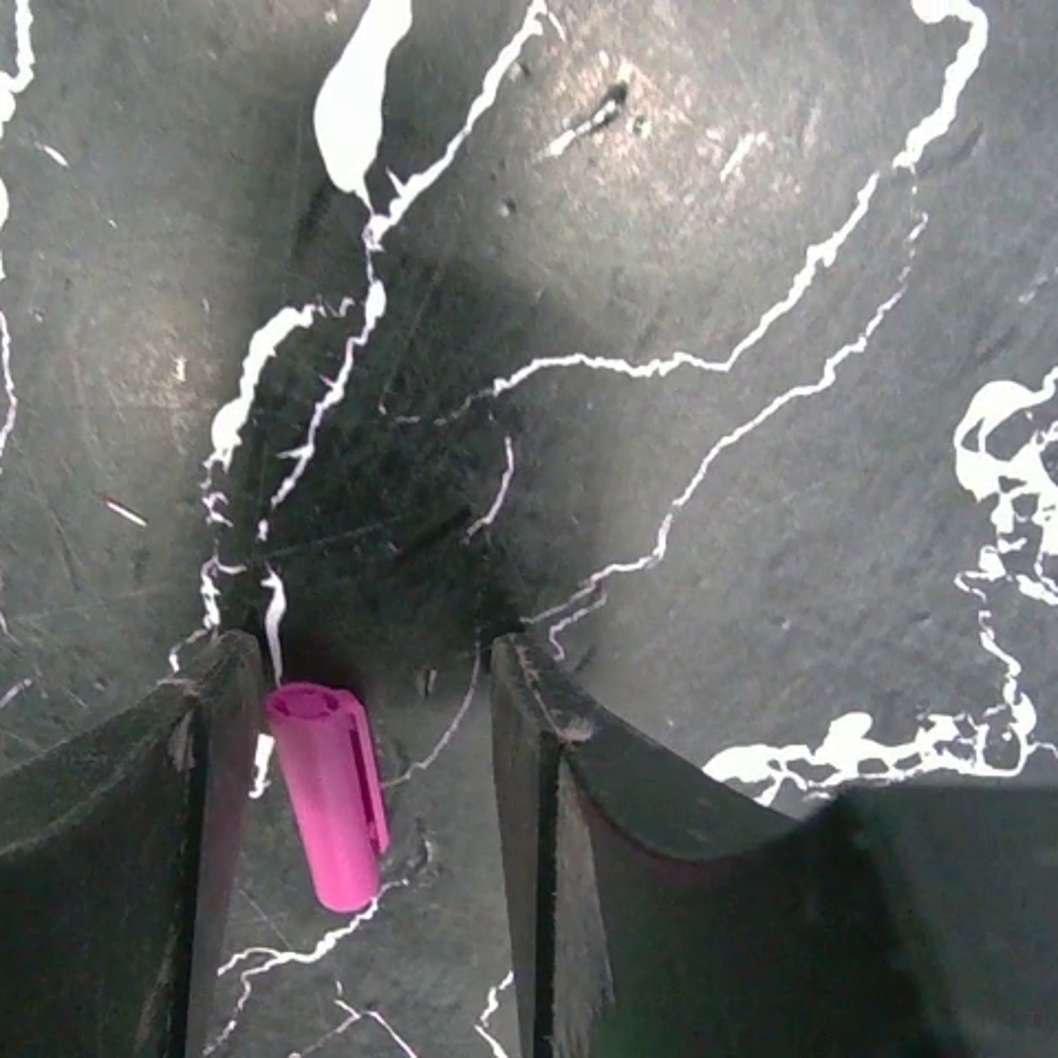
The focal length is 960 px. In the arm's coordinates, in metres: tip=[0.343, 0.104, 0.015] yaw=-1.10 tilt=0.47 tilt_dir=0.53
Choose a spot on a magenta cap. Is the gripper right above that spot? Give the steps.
Magenta cap: pixel (327, 796)
Going straight down, the gripper lands at: (370, 645)
Error right in the image ≈ -0.006 m
Error up in the image ≈ -0.024 m
Image right, in the arm's axes = (cos(yaw), sin(yaw)) = (cos(-1.10), sin(-1.10)) = (0.454, -0.891)
Image up, in the arm's axes = (-sin(yaw), cos(yaw)) = (0.891, 0.454)
Move = error right × image right + error up × image up = -0.006 × (0.454, -0.891) + (-0.024) × (0.891, 0.454) = (-0.024, -0.006) m
Target = tip + move = (0.343, 0.104) + (-0.024, -0.006) = (0.319, 0.098) m
Length of the move = √((-0.024)² + (-0.006)²) = 0.025 m
Lined up (within 0.02 m)? 0.025 ≥ 0.02, so no
